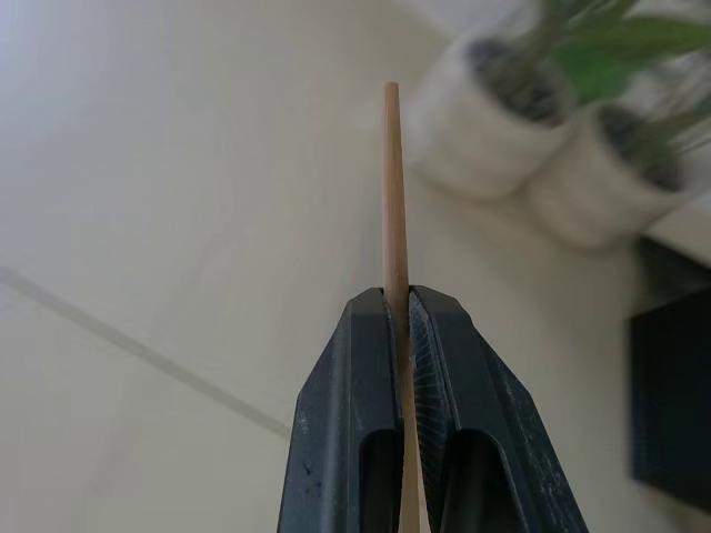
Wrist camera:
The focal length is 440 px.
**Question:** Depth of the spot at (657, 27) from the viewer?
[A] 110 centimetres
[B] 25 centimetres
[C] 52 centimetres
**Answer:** [B] 25 centimetres

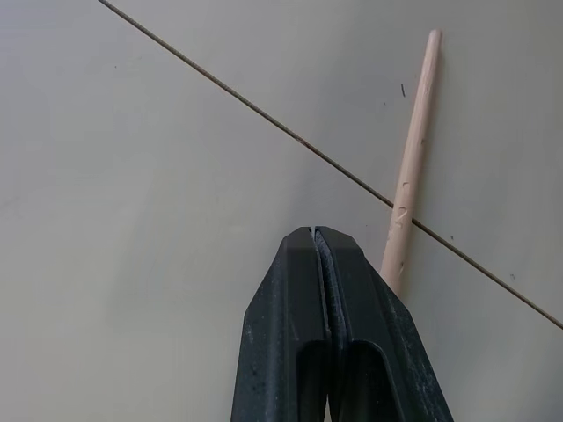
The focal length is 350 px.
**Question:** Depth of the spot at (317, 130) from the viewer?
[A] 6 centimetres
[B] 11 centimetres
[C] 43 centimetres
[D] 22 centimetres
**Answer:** [B] 11 centimetres

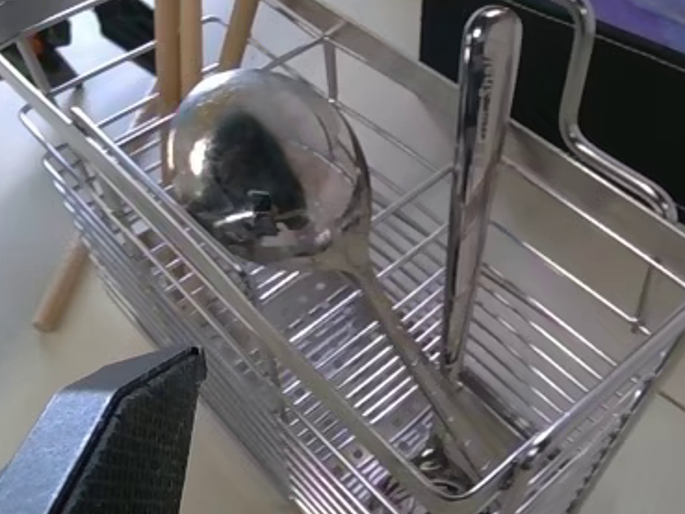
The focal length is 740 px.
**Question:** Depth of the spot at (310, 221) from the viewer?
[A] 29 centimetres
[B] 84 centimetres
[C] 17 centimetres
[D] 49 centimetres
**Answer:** [C] 17 centimetres

